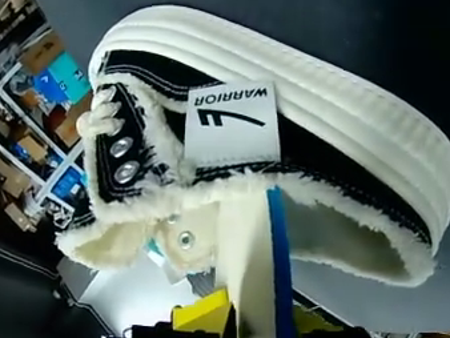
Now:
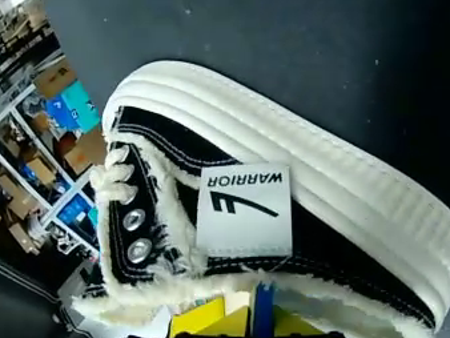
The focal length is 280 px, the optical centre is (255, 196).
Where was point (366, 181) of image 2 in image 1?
[351, 97]
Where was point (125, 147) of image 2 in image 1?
[112, 87]
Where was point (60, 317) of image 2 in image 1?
[61, 292]
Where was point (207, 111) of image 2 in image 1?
[192, 43]
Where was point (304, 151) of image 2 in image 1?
[288, 71]
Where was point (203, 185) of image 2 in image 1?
[190, 105]
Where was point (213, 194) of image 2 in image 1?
[200, 111]
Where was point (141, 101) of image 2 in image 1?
[127, 43]
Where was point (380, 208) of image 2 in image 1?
[366, 120]
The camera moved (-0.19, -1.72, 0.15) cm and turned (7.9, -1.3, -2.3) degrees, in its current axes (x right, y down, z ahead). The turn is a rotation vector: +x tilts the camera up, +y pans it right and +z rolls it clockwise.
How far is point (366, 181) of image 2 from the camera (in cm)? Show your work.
Same point in image 1: (351, 97)
Lens distortion: too large to triangulate
Depth ≈ 9.9 cm
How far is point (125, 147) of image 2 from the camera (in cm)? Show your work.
Same point in image 1: (112, 87)
Lens distortion: too large to triangulate
Depth ≈ 14.8 cm
